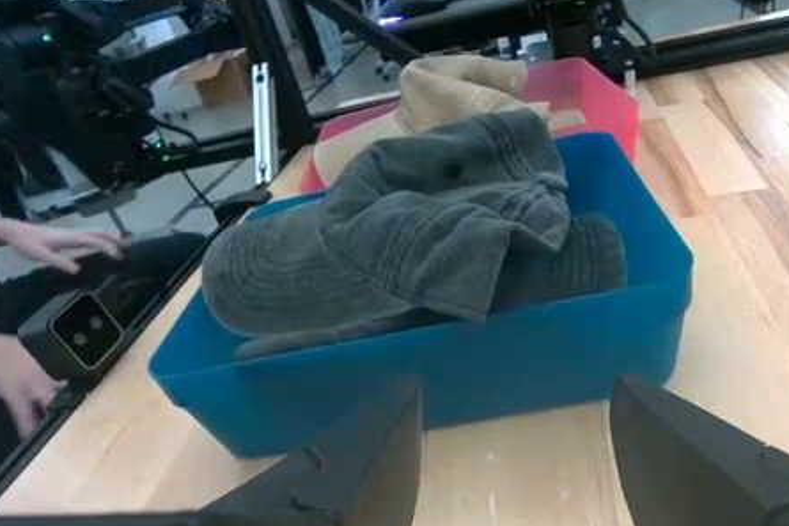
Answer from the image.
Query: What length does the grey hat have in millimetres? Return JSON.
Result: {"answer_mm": 195}
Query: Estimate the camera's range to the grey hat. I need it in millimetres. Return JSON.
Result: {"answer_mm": 254}
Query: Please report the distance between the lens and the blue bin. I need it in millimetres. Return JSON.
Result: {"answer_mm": 248}
